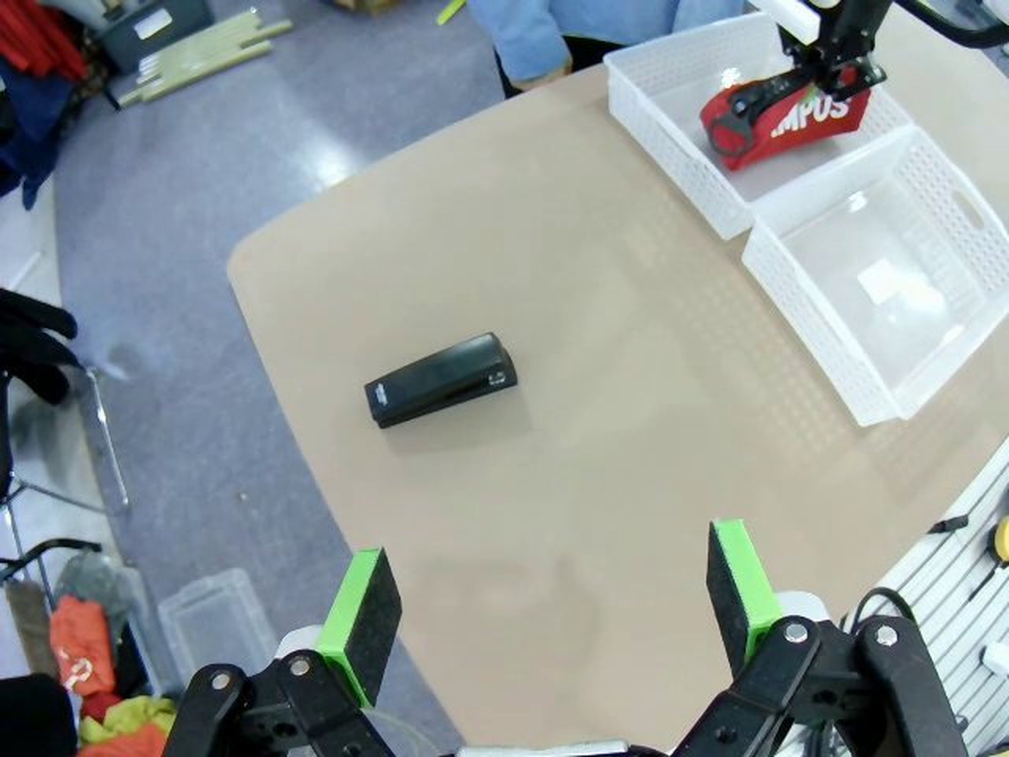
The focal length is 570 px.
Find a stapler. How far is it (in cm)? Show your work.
Pixel: (443, 380)
Edge pixels: (368, 403), (509, 356)
Size in pixels = sqrt((509 - 368)^2 + (403 - 356)^2) = 149 px
Real size ≈ 11.5 cm
Depth = focal length * real size / size in pixels = 570 * 11.5 / 149 = 44.0 cm
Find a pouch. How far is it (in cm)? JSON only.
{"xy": [789, 119], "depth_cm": 47.2}
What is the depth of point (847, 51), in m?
0.373
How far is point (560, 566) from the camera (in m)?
0.426
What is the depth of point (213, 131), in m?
1.785
